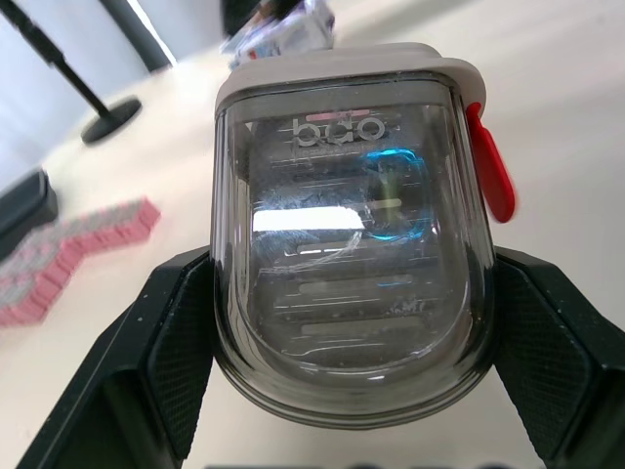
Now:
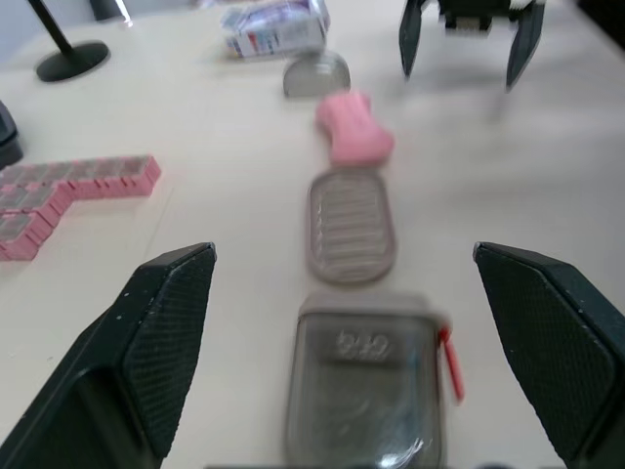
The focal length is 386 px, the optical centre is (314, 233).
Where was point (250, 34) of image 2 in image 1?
[250, 51]
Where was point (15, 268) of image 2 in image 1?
[26, 334]
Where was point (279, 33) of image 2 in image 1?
[279, 42]
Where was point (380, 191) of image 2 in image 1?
hidden
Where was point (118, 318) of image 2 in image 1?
on the gripper
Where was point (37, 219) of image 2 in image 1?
[43, 281]
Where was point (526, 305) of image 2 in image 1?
on the gripper
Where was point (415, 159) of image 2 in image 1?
hidden
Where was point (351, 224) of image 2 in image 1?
hidden
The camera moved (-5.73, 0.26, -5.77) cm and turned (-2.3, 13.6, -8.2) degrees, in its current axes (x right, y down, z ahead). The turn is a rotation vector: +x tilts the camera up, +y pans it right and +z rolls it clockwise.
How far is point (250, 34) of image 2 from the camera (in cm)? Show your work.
In image 1: (250, 51)
Lens distortion: small
Without the rotation = (250, 51) rotated by (2.3, -13.6, 8.2) degrees = (179, 4)
Shift in x = 179 - 250 = -71 px
Pixels from centre = 179 - 314 = -135 px
Depth = (focal length * move right - pixels from centre * move ahead) / shift = (386 * (-5.73) - (-135) * (-5.77)) / (-71) = (-2211.78 - 778.95) / (-71) = -2990.73 / (-71) = 42.1 cm
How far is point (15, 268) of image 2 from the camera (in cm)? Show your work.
In image 1: (26, 334)
Lens distortion: too large to triangulate
Depth ≈ 27.9 cm
